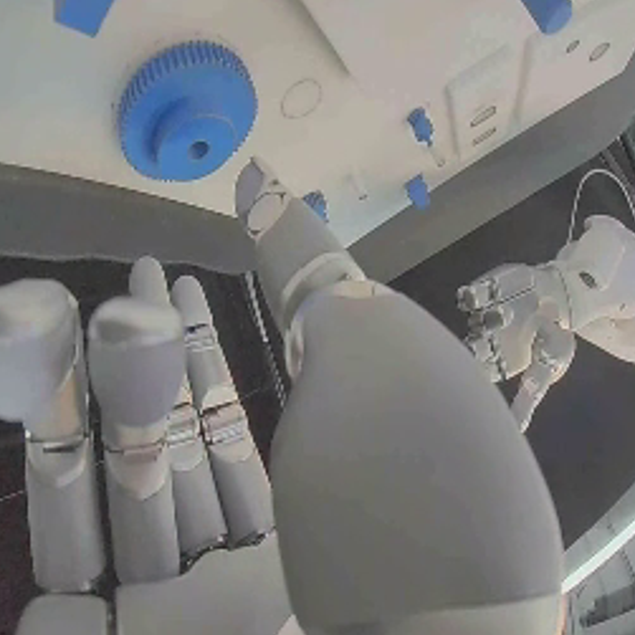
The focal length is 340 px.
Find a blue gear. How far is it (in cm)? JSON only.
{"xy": [188, 107], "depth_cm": 11.5}
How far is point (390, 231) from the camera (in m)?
0.44
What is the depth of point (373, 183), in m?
0.29
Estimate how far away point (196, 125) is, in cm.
11.9
